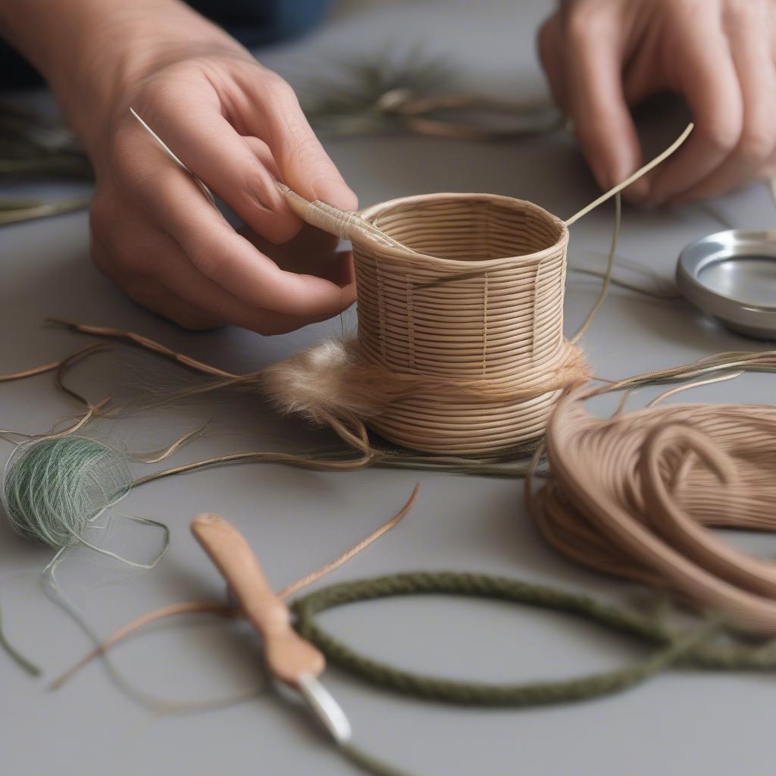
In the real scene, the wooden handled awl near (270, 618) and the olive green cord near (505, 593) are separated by 7.9 cm, point to point.
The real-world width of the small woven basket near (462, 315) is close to 7.3 cm.
